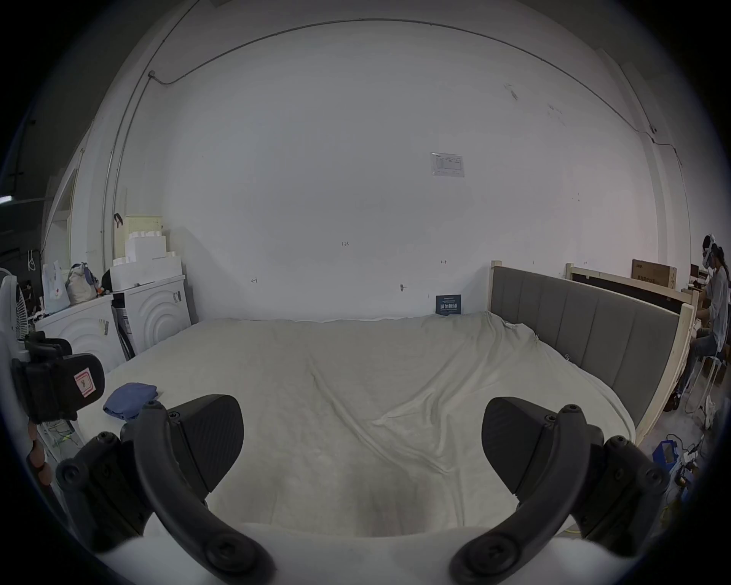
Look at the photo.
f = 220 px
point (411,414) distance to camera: 50.3 centimetres
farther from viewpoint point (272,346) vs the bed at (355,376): Point (272,346)
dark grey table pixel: Dark grey table not visible
